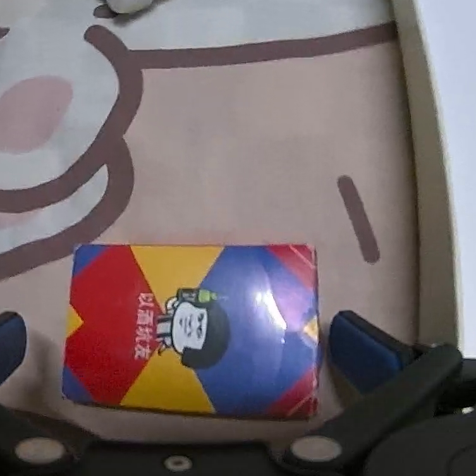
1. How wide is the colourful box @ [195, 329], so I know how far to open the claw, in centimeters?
It's about 5.8 centimeters across.
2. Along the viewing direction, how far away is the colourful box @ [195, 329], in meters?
Looks like 0.156 meters.
